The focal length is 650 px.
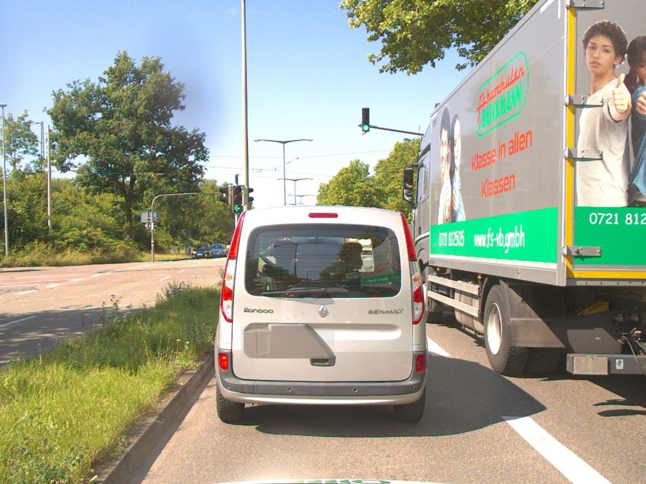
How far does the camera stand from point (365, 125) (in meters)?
23.2

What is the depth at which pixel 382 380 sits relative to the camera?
5.00 meters

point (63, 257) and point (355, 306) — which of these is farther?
point (63, 257)

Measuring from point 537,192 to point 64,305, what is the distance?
1405 centimetres

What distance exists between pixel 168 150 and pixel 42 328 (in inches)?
2470

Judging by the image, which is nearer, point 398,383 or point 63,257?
point 398,383

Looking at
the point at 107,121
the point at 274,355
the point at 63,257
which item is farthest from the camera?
the point at 107,121

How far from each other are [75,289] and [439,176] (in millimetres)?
16386

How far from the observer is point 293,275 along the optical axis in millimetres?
6763

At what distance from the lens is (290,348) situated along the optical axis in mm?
5101

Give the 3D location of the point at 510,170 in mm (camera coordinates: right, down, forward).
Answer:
(2087, -755, 7316)

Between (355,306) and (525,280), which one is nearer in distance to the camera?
(355,306)

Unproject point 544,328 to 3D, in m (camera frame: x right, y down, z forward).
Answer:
(2.37, 0.88, 7.06)

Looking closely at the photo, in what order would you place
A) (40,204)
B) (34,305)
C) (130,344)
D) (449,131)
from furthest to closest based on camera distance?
(40,204)
(34,305)
(449,131)
(130,344)

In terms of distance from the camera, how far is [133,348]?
24.1 ft

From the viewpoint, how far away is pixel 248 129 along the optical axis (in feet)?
76.7

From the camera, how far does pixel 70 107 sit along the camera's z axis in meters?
68.5

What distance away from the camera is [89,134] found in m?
69.5

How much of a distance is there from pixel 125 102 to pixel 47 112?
8.13 meters

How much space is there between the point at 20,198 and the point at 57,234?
3.69 m

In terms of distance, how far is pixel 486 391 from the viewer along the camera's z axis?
670 centimetres

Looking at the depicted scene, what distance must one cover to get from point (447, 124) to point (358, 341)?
6353mm

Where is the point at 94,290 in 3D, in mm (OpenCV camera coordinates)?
(-8130, 1634, 23000)
